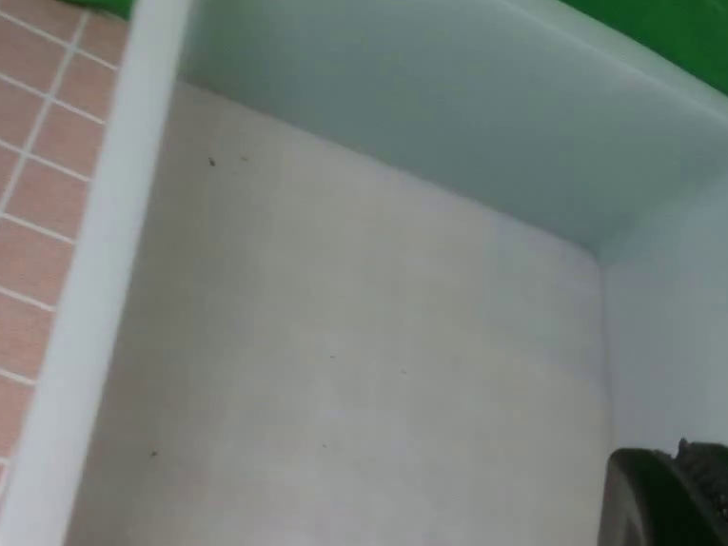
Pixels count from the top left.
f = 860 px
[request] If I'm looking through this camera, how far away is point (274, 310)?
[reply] 0.479 meters
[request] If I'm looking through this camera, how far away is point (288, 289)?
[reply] 0.489 meters
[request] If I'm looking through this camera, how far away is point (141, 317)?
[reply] 0.438 meters
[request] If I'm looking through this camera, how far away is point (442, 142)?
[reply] 0.546 meters
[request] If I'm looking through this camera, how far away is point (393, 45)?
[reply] 0.484 meters
